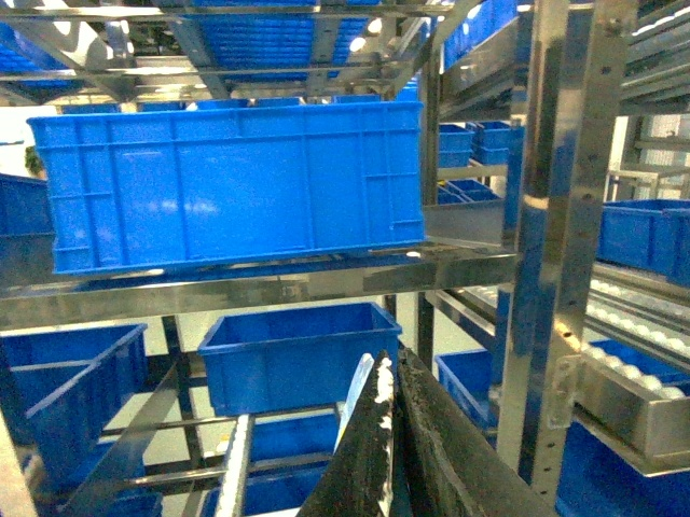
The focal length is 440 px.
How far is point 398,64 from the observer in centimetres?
98.9

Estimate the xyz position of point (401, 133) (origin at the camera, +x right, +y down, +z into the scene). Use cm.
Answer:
(5.1, -15.0, 48.9)

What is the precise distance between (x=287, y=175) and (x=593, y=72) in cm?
36.5

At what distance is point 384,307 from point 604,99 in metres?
0.852

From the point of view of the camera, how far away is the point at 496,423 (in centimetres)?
62.0

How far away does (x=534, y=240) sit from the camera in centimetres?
54.5

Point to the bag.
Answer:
(355, 393)

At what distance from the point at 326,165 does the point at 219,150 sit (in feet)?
0.373

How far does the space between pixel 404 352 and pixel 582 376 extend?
633 mm

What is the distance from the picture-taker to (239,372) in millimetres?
988

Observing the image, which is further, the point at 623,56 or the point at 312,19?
the point at 312,19

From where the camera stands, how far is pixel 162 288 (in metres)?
0.478

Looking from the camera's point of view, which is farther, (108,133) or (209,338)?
(209,338)

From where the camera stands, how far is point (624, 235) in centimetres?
124.6

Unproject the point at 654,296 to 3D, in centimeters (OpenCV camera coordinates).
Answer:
(69.4, 7.2, 100.3)

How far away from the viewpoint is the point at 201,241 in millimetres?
471

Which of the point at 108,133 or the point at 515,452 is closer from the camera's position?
the point at 108,133

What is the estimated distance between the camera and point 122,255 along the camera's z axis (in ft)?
1.510
